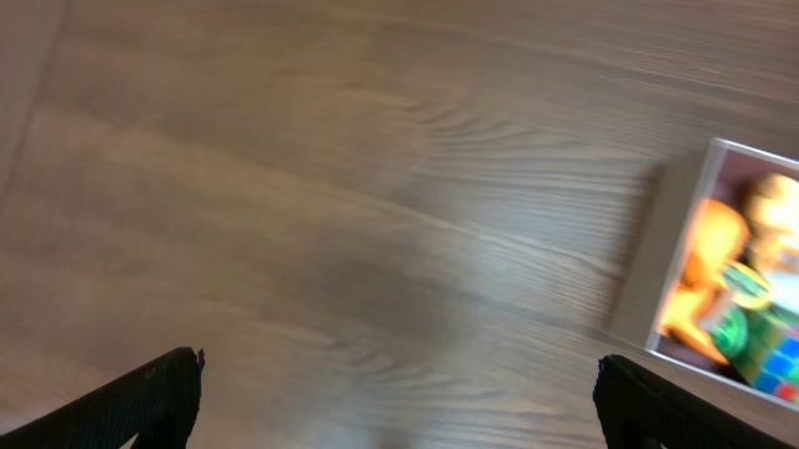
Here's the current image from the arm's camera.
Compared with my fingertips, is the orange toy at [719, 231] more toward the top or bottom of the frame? Top
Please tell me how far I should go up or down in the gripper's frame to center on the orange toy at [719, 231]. Down: 91 mm
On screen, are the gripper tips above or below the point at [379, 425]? Above
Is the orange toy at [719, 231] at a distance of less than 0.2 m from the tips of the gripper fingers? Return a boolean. False
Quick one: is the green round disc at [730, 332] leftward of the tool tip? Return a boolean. False
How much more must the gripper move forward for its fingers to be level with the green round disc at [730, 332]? 212 mm
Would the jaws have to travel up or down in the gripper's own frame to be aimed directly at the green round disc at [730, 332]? Down
